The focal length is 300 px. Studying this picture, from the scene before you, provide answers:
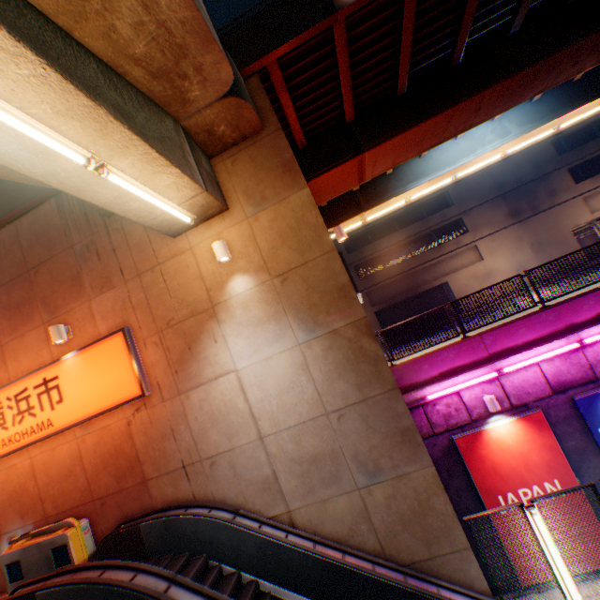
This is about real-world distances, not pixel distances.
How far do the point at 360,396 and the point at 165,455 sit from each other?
4.60m

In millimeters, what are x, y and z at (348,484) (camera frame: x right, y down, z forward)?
(947, 3615, 5887)

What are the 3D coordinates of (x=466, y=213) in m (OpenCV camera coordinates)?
(16.04, -8.36, 28.92)

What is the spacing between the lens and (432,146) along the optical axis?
11.2 m

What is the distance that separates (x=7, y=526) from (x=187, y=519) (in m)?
5.52

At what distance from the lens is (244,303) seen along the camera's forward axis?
6.59 m

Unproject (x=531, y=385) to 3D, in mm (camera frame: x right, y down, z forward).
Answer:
(6909, 2565, 8969)

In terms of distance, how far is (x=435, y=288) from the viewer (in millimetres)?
30953

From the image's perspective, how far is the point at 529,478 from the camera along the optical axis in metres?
8.74

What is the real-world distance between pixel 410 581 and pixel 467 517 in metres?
1.51

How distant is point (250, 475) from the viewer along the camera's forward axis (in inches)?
249

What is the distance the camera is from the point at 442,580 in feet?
17.5

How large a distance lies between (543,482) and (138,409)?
36.9 ft

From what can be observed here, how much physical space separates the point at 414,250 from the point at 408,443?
2796 centimetres

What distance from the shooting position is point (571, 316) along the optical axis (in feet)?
29.2

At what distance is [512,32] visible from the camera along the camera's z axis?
8.97m

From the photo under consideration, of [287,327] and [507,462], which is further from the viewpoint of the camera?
[507,462]

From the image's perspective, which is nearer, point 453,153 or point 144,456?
point 144,456

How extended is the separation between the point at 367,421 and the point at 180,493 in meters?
4.47

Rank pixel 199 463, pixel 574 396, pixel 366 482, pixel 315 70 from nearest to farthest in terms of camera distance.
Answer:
pixel 366 482 → pixel 199 463 → pixel 315 70 → pixel 574 396

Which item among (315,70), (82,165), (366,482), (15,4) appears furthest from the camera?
(315,70)

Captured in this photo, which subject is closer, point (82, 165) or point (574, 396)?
point (82, 165)

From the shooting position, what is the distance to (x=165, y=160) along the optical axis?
4.67 metres
